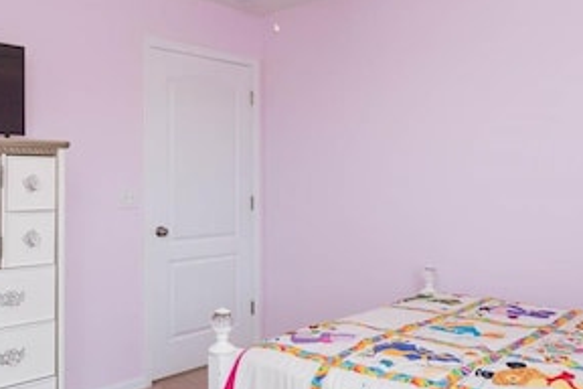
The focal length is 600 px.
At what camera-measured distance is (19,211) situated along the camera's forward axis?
8.63 ft

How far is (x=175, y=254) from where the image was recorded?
3.96m

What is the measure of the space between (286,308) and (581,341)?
94.8 inches

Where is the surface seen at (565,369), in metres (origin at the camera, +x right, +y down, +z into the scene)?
(0.83, 0.53, 1.82)

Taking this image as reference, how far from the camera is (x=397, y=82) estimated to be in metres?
3.61

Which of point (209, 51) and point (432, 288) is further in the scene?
point (209, 51)

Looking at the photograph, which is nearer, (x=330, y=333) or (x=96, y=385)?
(x=330, y=333)

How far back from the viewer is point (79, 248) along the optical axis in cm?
343

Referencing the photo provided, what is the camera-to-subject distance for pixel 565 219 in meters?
2.98

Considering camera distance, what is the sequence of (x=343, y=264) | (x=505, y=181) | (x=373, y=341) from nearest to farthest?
(x=373, y=341)
(x=505, y=181)
(x=343, y=264)

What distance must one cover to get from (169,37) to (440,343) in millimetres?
2626

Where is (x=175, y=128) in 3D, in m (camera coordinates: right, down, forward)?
(-0.76, -0.43, 3.92)

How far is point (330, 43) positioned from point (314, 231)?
1264 millimetres

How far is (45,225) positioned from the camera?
107 inches

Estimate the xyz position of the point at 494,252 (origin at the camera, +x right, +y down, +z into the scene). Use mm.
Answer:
(1093, 307, 3226)

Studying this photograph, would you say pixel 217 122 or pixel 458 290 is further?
pixel 217 122

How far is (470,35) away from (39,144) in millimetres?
2290

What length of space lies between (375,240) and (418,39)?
1240mm

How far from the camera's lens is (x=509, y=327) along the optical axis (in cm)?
238

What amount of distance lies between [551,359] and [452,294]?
4.39ft

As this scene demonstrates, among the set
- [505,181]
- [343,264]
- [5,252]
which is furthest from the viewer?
[343,264]

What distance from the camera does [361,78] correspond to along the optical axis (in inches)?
149

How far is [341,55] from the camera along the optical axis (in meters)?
3.89
